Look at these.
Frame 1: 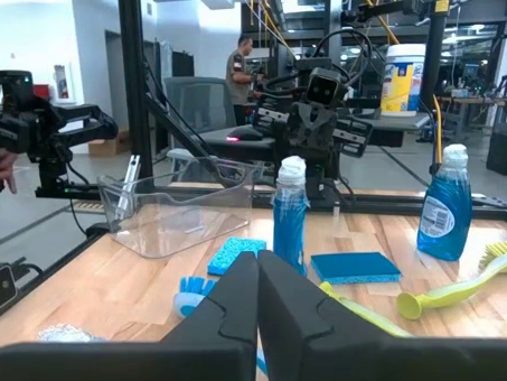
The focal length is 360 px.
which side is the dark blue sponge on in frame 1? right
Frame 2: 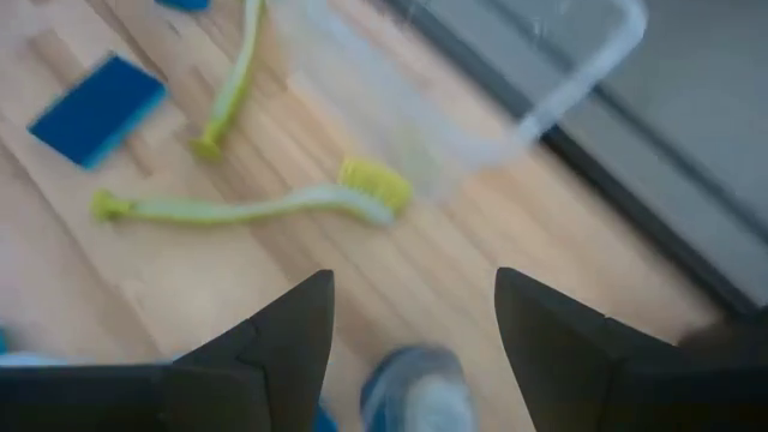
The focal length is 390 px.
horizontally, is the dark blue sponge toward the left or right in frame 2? left
